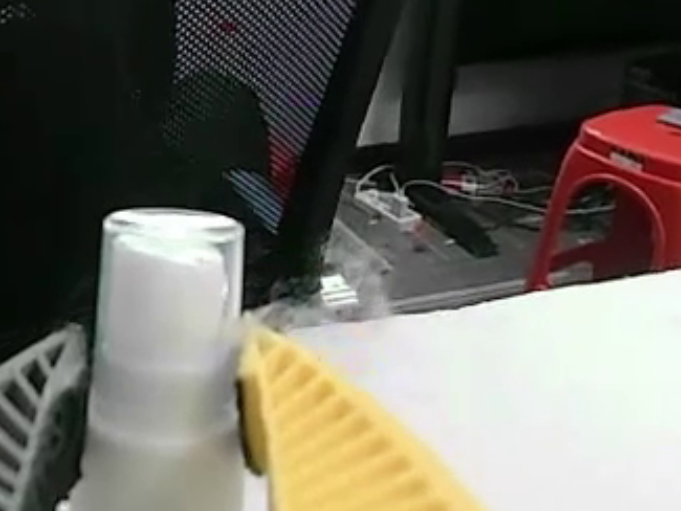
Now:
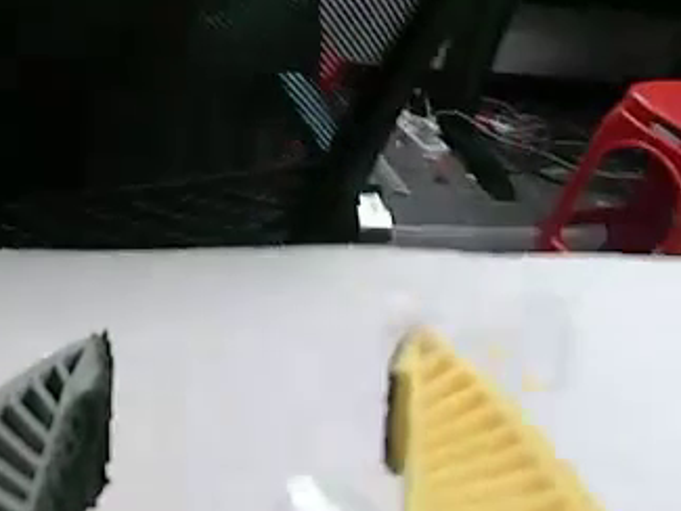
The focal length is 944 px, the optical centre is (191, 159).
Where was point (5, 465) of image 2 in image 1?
on the gripper
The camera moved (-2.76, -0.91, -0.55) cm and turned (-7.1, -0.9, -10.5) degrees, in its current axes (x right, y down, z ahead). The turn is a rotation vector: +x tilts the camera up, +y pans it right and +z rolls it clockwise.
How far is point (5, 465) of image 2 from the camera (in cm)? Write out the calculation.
Same point in image 1: it moves with the camera, so can't triangulate
Depth by eye ≈ 9.6 cm
